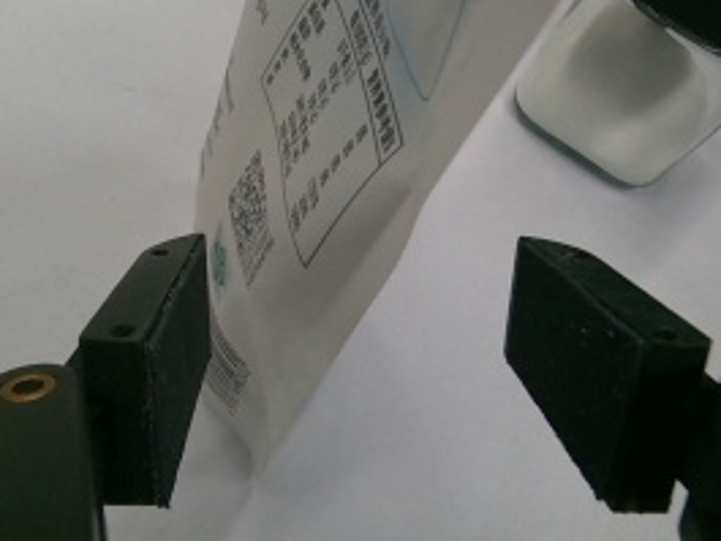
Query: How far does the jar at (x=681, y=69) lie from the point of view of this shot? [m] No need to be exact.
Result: roughly 0.22 metres
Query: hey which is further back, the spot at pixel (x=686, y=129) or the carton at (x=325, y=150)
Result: the spot at pixel (x=686, y=129)
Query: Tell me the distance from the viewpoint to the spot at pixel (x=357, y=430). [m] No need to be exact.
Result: roughly 0.17 metres
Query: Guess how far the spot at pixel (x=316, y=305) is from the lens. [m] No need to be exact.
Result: roughly 0.09 metres
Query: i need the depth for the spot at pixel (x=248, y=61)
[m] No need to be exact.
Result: roughly 0.11 metres
